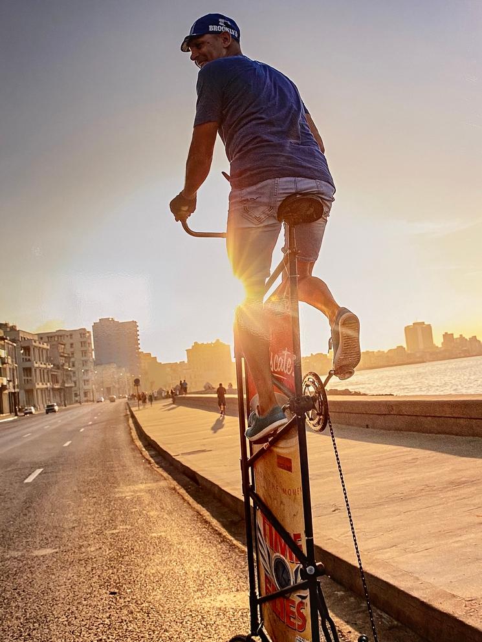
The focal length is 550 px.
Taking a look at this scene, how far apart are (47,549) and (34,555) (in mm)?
191

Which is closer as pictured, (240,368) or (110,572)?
(240,368)

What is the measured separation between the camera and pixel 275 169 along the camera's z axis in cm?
216

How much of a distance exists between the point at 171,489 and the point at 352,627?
5.35 m

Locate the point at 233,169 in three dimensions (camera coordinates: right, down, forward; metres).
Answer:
(-0.03, -0.63, 2.28)

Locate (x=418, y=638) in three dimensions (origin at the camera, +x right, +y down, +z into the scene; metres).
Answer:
(0.81, 1.44, 2.48)

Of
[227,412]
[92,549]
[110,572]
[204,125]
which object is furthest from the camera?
[227,412]

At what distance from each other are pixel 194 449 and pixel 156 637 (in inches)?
350

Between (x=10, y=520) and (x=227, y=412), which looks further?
(x=227, y=412)

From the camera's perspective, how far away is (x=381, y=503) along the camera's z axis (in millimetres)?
4590

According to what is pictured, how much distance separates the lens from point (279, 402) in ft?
7.34

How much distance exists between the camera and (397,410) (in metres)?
9.36

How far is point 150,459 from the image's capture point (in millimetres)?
12195

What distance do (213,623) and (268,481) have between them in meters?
1.18

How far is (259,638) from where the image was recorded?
259 centimetres

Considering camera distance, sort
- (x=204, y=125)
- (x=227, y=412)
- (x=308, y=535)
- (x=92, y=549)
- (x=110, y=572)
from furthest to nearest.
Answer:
(x=227, y=412), (x=92, y=549), (x=110, y=572), (x=204, y=125), (x=308, y=535)

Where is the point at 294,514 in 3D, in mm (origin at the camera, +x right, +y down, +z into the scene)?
(195, 715, 2010)

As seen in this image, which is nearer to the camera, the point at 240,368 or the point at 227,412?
the point at 240,368

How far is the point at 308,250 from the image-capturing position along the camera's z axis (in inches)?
94.7

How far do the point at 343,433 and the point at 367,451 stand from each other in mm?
2865

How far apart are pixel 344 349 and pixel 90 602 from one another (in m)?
2.51

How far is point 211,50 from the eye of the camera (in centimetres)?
243

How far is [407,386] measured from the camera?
59.6 metres
